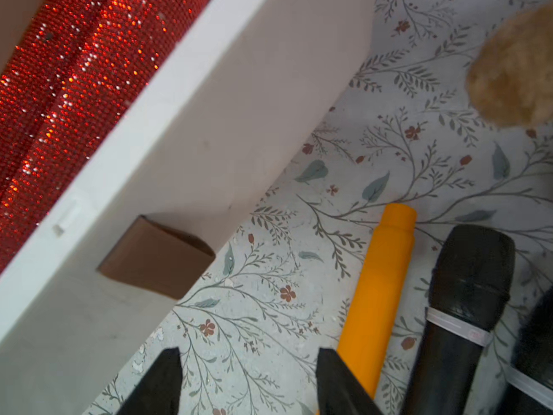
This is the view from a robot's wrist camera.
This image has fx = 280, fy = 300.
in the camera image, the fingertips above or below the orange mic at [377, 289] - Below.
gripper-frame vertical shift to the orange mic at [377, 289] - 6.5 centimetres down.
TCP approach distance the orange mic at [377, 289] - 10.8 centimetres.
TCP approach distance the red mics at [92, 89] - 7.2 centimetres.
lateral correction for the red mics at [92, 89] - Left.
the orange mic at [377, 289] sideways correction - 9.9 centimetres to the right.
